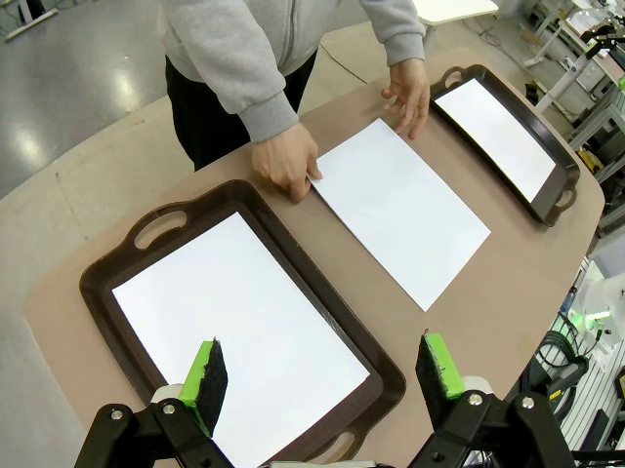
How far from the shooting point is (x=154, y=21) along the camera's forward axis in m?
1.92

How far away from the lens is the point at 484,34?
2.68 metres

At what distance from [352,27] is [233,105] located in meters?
2.24

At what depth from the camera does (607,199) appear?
73.08 inches

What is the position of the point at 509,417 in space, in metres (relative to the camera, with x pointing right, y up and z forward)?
(0.061, -0.056, 0.087)

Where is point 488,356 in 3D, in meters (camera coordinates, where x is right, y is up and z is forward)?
(0.284, -0.193, 0.496)

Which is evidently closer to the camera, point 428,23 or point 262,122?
point 262,122

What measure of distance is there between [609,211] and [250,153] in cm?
241.7

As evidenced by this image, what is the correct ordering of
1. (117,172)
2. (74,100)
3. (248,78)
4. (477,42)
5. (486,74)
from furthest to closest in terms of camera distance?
(477,42) > (74,100) > (117,172) > (486,74) > (248,78)

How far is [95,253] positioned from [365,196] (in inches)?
16.82

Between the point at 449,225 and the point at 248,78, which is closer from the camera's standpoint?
the point at 248,78

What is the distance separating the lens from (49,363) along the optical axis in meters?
0.37

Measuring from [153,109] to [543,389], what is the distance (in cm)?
193.3

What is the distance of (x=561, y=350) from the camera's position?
68.6 cm

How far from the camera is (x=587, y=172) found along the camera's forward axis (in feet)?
2.46

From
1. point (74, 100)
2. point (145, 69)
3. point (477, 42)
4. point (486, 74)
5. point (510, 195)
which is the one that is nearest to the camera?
point (510, 195)

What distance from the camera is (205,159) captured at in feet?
2.86

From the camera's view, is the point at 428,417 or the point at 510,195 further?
the point at 510,195

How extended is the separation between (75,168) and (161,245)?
53.07 inches

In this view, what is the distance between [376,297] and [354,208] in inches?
5.73

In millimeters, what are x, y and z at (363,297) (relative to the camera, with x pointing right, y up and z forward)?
(74, -88, 497)

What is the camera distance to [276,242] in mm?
498

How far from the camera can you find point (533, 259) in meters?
0.59
